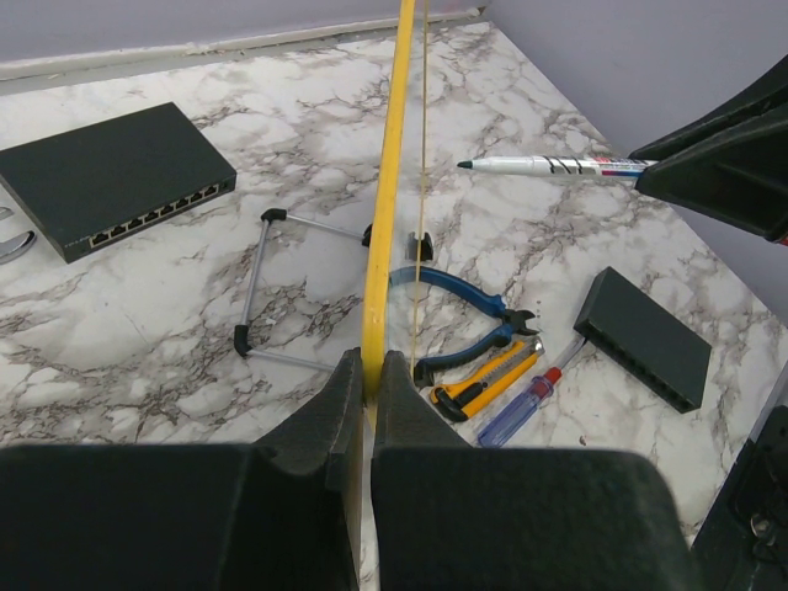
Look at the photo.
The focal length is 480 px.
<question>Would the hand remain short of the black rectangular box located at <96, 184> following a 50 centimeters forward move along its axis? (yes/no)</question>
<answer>No</answer>
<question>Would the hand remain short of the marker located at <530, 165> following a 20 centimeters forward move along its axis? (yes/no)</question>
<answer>No</answer>
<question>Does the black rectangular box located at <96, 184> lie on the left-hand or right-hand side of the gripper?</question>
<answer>Left</answer>
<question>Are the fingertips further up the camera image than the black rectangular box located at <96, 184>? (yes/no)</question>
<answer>No</answer>
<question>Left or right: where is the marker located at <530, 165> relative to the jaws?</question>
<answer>Right</answer>
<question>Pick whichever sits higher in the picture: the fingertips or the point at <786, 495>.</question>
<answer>The fingertips</answer>
